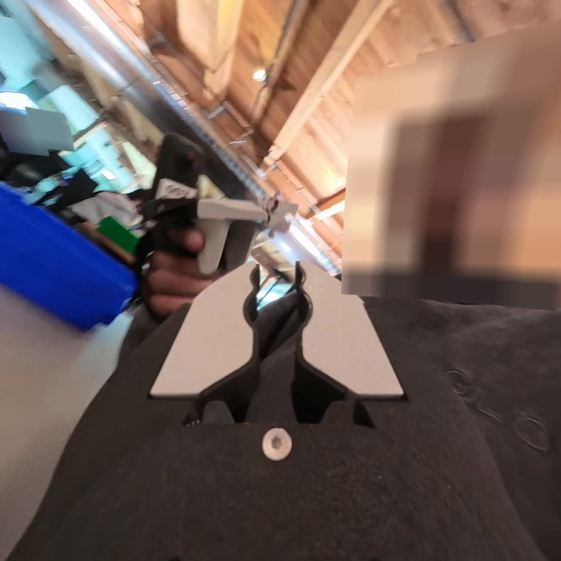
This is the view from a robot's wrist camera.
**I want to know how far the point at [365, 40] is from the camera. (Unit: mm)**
Roughly 2030 mm.

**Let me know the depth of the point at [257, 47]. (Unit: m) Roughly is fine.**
2.65 m.

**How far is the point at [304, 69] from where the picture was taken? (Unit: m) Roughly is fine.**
2.49 m or so.

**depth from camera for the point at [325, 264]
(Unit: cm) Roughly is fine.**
432 cm.

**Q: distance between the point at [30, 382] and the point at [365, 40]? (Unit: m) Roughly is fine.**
Looks like 2.99 m.

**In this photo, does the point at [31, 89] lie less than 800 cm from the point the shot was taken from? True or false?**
True

